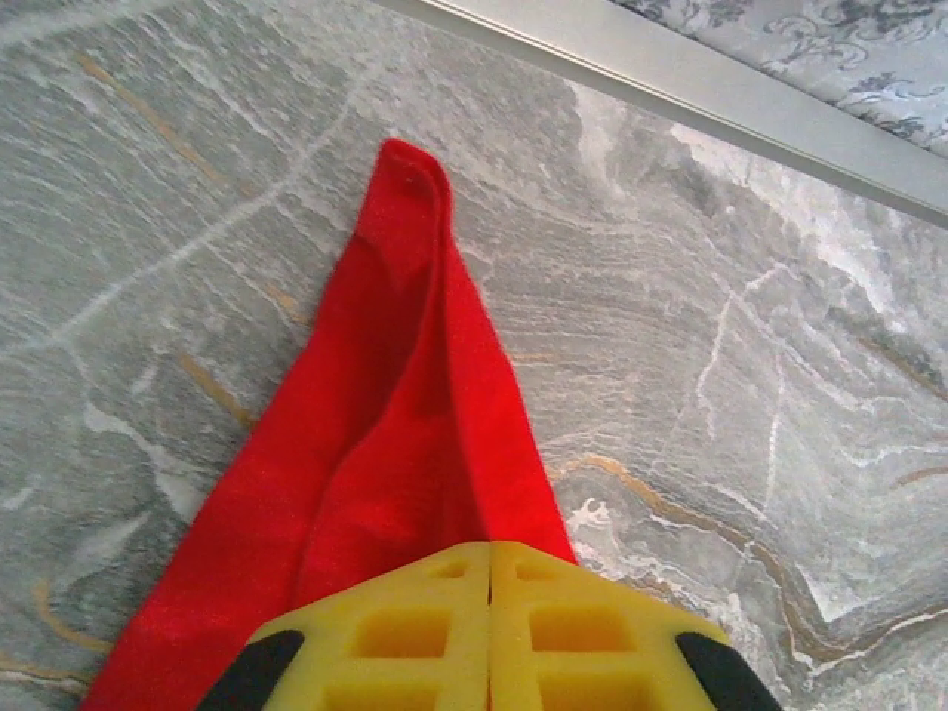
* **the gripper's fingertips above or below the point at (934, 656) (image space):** above
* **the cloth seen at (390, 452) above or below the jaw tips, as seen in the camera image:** above
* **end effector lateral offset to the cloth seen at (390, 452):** left 1.8 centimetres
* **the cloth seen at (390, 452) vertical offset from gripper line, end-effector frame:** up 0.9 centimetres
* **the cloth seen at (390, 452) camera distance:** 10.7 centimetres
